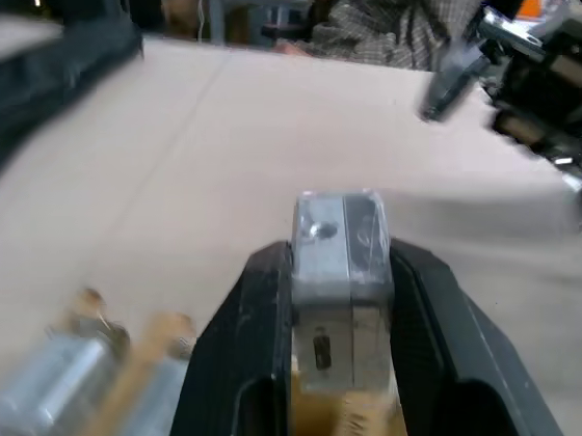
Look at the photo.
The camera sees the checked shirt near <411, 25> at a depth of 0.917 m.
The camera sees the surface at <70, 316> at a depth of 0.168 m.
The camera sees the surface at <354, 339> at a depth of 0.090 m.
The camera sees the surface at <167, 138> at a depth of 0.386 m.
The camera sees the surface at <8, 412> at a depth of 0.126 m.
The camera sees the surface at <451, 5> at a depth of 0.921 m.
